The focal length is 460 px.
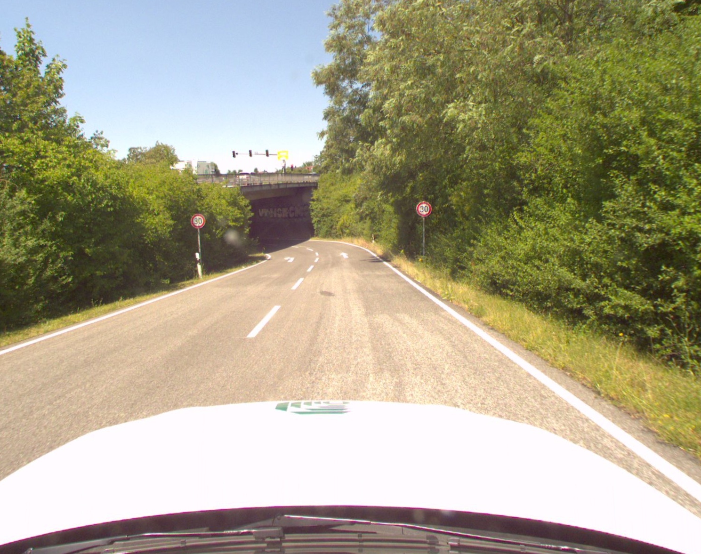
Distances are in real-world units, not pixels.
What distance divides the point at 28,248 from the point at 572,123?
1113 centimetres

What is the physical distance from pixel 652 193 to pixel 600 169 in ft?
5.66

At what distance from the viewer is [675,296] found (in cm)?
510

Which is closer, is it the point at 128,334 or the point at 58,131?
the point at 128,334

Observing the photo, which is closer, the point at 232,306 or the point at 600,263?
the point at 600,263

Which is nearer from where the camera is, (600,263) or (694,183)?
(694,183)

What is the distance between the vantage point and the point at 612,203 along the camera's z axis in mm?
5872

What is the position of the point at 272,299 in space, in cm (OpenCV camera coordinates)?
(-190, 51, 1075)

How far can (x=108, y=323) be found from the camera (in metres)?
8.16

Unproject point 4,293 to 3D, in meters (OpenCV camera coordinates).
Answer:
(-7.04, 0.36, 8.68)

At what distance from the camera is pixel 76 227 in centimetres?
1123

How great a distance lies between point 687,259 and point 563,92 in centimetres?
230

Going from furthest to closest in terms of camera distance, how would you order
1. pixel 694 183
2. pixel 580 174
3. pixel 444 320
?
1. pixel 444 320
2. pixel 580 174
3. pixel 694 183

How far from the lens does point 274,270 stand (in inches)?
785

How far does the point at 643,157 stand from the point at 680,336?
197 cm

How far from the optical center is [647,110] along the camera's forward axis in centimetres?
513

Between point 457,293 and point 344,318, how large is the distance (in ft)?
10.5

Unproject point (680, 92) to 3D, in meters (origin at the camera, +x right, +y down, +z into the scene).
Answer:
(3.67, -2.07, 5.34)

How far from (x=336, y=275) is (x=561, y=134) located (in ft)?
33.8

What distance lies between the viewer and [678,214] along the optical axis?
4.82 metres

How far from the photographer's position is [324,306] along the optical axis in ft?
31.3

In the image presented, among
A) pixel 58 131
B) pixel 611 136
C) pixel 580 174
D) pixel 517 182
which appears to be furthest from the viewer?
pixel 58 131

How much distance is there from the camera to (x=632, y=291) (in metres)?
5.98
